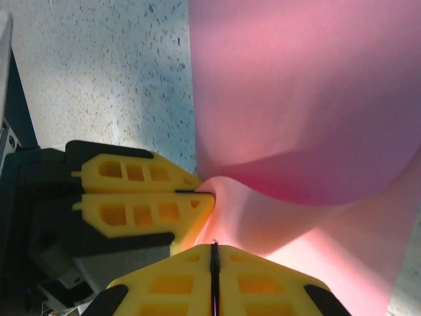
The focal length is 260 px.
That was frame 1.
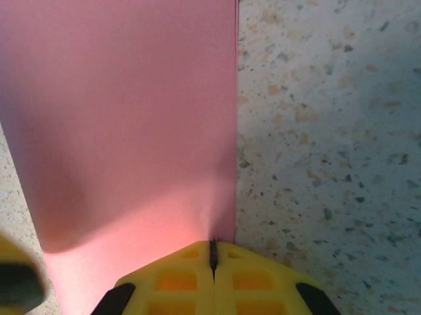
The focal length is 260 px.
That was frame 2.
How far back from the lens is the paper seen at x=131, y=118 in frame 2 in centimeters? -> Its depth is about 9.5 centimeters.
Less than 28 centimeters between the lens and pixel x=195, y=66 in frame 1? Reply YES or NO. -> YES.
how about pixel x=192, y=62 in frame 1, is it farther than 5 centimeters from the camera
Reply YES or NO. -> YES.
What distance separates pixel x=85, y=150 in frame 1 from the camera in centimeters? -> Roughly 11.3 centimeters.
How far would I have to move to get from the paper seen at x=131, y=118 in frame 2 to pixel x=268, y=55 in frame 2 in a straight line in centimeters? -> I get 5.5 centimeters.
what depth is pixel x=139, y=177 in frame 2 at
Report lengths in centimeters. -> Looks like 10.2 centimeters.
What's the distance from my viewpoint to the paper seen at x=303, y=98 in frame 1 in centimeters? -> That's 8.8 centimeters.
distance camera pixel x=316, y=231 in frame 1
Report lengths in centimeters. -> Close to 9.7 centimeters.
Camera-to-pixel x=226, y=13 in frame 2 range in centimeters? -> Approximately 6.7 centimeters.
